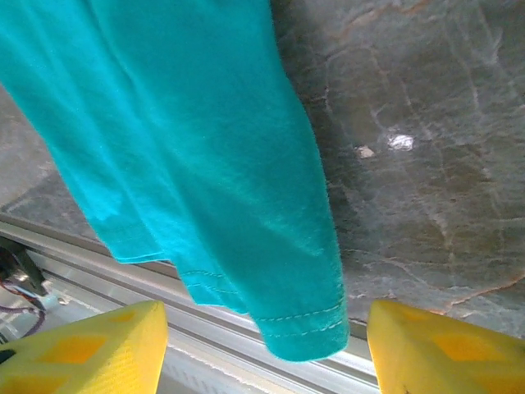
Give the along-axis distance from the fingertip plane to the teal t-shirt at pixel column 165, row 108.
12 mm.
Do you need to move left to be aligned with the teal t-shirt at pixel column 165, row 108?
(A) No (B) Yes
(B)
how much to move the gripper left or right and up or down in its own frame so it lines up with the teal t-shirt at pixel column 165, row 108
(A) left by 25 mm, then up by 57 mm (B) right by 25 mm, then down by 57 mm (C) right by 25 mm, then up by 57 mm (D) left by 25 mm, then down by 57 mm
(A)
